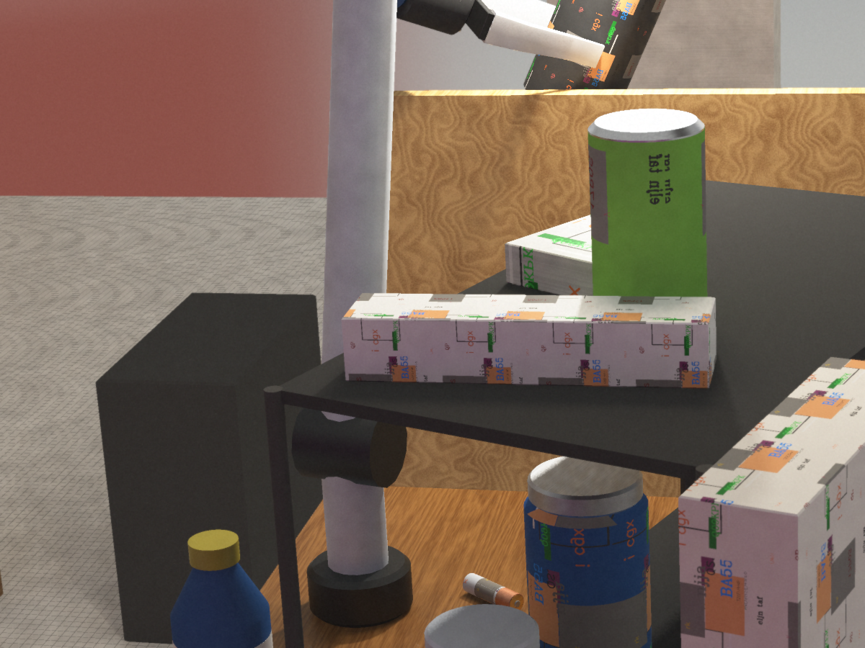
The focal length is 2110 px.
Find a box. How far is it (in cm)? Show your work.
Location: (531, 340)
Endpoints: (342, 338), (715, 342)
Apparent size = √((715 − 342)² + (342 − 338)²) = 373 px
Physical size ≈ 20.3 cm
Distance = focal length × physical size / apparent size = 2110 × 20.3 / 373 = 114.8 cm
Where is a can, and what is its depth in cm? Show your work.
Location: (648, 204)
Endpoints: (646, 109), (648, 296)
Apparent size = √((648 − 646)² + (296 − 109)²) = 187 px
Physical size ≈ 10.9 cm
Distance = focal length × physical size / apparent size = 2110 × 10.9 / 187 = 123.0 cm
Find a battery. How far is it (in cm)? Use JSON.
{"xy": [491, 592], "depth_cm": 148.3}
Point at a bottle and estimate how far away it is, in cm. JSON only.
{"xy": [219, 599], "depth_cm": 123.8}
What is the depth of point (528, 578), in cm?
135.6
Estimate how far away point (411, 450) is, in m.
1.854
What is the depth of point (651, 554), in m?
1.538
